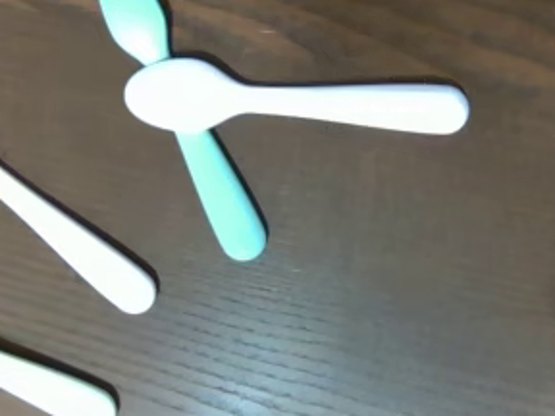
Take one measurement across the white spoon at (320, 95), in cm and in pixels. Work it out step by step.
Real span ≈ 15.8 cm
Edge pixels: (126, 94), (465, 97)
Apparent span = sqrt((465 - 126)^2 + (97 - 94)^2) = 339 px
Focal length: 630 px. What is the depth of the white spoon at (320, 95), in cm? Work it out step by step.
Distance = focal length * real span / apparent span = 630 * 15.8 / 339 = 29.4 cm
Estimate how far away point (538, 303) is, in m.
0.297
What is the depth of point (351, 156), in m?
0.296
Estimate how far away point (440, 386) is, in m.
0.304
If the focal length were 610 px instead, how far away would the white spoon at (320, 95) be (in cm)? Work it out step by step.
Distance = focal length * real span / apparent span = 610 * 15.8 / 339 = 28.4 cm
